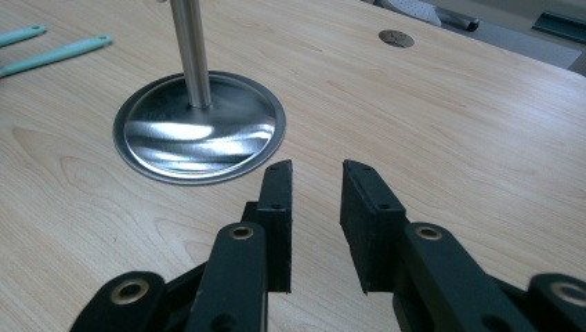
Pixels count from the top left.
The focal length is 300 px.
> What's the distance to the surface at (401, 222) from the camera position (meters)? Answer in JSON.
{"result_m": 0.075}
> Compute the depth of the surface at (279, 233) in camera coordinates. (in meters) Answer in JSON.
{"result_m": 0.077}
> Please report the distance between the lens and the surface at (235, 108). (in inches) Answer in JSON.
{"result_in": 10.6}
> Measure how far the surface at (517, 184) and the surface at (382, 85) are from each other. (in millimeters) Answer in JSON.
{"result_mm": 161}
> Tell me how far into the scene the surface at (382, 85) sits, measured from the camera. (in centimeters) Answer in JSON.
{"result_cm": 33.2}
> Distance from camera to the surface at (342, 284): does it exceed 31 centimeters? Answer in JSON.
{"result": false}
